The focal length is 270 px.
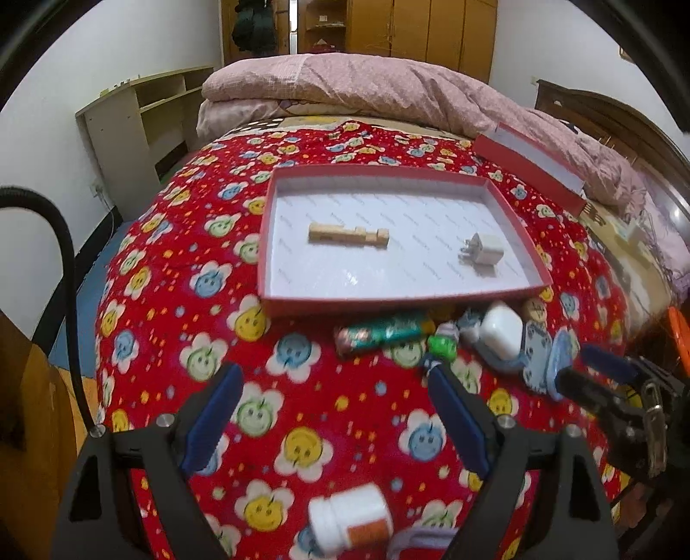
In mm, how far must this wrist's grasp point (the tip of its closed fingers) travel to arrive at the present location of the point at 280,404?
72

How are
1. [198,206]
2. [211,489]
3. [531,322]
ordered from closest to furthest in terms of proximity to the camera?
[211,489] → [531,322] → [198,206]

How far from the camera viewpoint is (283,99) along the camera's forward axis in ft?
2.00

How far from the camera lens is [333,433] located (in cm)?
16.5

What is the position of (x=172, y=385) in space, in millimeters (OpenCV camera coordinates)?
(-125, 71, 169)

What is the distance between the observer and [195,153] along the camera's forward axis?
172.9 cm

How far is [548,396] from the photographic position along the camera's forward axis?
0.17 meters

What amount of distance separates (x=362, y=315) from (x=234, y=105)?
2.557 ft

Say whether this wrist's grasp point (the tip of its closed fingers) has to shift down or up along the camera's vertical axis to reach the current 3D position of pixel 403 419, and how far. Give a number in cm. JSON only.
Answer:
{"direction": "down", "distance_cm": 5.6}

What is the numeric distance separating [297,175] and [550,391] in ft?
1.13

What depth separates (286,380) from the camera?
7.23 inches

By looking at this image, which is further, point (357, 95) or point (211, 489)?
point (357, 95)

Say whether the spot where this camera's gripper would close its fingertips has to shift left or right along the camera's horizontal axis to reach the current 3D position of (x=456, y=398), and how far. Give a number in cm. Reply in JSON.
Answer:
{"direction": "right", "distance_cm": 4.6}

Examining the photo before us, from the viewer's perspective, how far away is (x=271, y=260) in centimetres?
23.3

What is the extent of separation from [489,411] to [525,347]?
0.545 ft

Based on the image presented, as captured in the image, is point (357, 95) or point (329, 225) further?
point (357, 95)

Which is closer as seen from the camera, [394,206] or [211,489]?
[211,489]

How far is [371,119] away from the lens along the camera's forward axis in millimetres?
619

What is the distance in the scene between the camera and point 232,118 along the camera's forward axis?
0.62m

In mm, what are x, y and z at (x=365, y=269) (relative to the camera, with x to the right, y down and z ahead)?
(28, -22, 233)

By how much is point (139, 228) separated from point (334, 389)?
321mm

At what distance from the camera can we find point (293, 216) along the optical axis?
266 mm

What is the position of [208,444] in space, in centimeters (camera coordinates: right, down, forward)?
(-4.3, 5.1, 7.2)

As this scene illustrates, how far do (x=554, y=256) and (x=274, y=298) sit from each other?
0.35 metres

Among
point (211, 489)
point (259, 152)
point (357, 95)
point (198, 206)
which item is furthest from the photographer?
point (357, 95)

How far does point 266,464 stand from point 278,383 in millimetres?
62

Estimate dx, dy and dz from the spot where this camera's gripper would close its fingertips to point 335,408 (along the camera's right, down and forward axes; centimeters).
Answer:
(0.2, 4.6, 4.4)
